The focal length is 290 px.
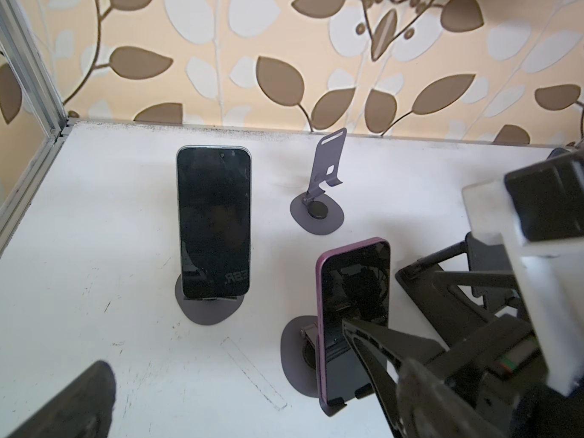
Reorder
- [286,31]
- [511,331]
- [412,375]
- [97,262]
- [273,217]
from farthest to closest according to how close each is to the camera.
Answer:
[286,31], [273,217], [97,262], [511,331], [412,375]

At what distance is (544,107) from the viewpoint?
686 millimetres

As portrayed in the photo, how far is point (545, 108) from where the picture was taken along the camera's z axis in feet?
2.261

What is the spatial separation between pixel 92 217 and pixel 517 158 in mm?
834

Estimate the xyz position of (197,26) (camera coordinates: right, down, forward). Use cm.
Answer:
(-15.6, -29.3, 44.5)

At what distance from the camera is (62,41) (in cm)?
42.4

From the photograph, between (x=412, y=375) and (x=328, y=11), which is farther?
(x=328, y=11)

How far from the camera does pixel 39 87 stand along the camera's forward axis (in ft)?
1.457

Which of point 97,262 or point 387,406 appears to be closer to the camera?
point 387,406

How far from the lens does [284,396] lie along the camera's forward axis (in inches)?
11.95

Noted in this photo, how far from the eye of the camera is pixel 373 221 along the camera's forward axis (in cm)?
48.2

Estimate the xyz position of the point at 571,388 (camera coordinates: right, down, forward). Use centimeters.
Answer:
(11.7, 6.7, 13.8)

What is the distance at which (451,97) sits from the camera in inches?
24.64

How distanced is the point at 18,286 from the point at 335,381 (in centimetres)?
37.1

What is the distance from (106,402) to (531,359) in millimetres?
175

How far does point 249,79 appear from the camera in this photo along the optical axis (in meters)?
0.524

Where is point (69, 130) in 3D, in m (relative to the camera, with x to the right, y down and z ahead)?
(-0.418, -0.156, 0.486)

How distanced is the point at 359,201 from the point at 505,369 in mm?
377

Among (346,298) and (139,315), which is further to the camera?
(139,315)

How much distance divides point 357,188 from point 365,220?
0.223 ft

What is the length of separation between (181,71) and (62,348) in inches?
17.22

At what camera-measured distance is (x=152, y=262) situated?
1.178 feet

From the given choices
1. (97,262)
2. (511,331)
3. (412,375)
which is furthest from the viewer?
(97,262)
